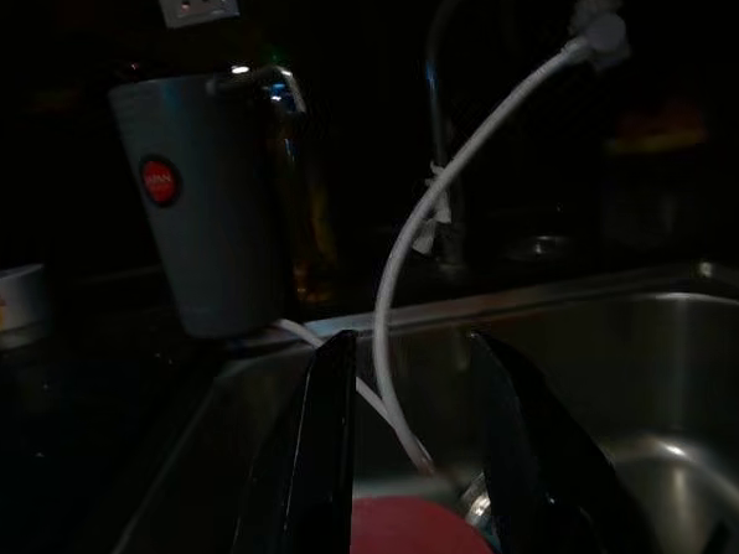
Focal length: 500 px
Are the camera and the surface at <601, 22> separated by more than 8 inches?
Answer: yes
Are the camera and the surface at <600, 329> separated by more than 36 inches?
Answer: no
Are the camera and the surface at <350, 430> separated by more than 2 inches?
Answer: yes
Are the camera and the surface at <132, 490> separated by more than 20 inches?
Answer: no
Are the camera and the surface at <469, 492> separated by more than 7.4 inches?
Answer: yes
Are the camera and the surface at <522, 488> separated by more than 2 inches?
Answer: yes
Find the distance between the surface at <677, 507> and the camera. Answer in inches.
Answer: 19.1 inches
